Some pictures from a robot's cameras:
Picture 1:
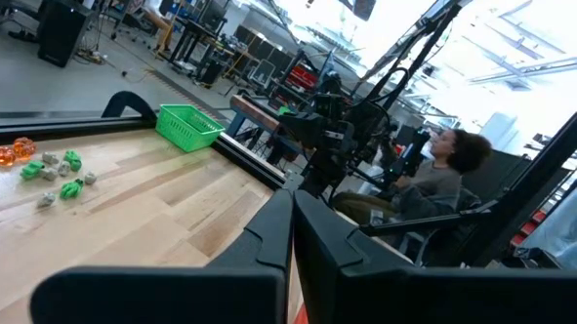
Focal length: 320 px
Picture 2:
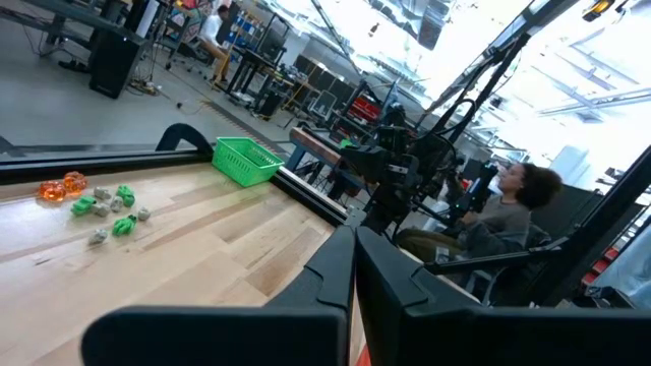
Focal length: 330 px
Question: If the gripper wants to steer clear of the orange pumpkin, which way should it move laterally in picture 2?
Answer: Right

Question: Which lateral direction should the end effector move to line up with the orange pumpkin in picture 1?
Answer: Left

